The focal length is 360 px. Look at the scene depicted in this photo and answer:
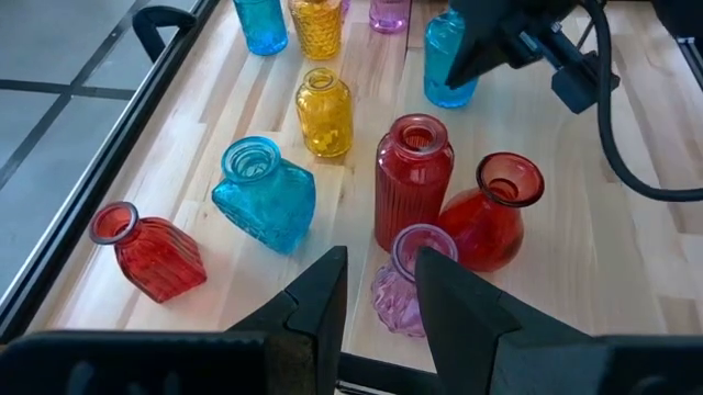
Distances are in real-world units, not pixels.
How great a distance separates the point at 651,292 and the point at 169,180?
522 mm

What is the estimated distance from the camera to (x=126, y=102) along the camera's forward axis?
1.74 meters

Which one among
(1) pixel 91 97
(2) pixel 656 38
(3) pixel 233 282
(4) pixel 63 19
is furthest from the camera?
(4) pixel 63 19

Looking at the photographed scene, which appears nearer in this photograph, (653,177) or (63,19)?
(653,177)

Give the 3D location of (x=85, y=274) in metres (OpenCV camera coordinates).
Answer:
(-0.278, 0.077, 0.364)

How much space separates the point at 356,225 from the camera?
0.38 meters

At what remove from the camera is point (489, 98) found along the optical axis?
41.0 cm

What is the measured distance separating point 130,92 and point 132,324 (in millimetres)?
1832

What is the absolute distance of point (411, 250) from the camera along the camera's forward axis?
199mm

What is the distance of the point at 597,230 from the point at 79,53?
2.54 metres

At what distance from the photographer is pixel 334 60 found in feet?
1.73

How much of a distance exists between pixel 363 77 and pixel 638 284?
15.82 inches

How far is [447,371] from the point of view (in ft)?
0.27

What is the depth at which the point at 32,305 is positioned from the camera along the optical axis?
1.127 feet

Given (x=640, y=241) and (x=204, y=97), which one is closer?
(x=640, y=241)

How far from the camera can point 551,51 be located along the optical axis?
25.8cm

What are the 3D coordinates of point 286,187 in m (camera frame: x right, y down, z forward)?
(-0.056, -0.011, 0.294)
